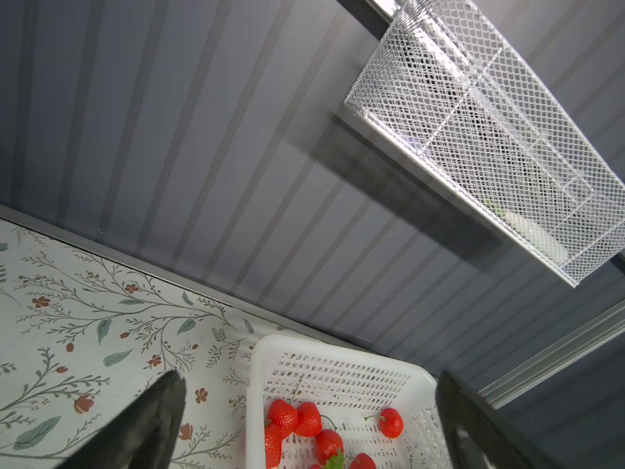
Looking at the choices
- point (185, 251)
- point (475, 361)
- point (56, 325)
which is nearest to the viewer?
point (56, 325)

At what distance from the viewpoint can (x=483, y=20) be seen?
0.207 m

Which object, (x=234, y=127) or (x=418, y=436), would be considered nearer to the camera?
(x=234, y=127)

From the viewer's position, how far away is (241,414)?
33.9 centimetres

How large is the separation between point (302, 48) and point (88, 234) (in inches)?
16.26

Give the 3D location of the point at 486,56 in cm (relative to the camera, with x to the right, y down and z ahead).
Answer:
(14.8, -14.1, 22.6)

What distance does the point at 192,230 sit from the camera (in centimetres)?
42.2

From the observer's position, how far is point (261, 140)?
1.185 feet

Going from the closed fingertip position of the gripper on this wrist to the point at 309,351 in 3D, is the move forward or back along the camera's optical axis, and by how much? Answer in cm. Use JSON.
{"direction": "forward", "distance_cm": 24.7}

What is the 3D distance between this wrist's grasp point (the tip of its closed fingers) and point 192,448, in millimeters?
285

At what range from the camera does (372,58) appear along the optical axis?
0.280m

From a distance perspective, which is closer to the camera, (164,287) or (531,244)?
(531,244)

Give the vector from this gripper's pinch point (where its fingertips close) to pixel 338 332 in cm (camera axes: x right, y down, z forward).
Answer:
(5.8, 14.9, 48.0)

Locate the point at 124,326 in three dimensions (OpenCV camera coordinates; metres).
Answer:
(-0.241, 0.110, 0.331)

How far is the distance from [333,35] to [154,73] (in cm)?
21.6

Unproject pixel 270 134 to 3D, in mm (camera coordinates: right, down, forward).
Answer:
(-58, -128, 358)

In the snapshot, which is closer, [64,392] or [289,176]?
[64,392]

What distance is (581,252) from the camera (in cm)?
33.5

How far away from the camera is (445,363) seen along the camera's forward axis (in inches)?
26.50

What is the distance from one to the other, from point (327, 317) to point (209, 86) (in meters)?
0.434

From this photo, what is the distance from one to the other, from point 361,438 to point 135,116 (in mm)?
536

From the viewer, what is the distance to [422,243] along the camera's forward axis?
0.474 m

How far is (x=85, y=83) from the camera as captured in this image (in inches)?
12.12

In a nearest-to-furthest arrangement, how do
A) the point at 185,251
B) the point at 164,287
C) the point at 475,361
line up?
the point at 164,287 → the point at 185,251 → the point at 475,361

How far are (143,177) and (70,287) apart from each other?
0.528 feet

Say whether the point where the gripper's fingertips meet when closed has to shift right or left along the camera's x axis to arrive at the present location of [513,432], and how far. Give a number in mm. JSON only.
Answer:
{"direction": "right", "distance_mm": 52}

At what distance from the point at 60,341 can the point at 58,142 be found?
237 millimetres
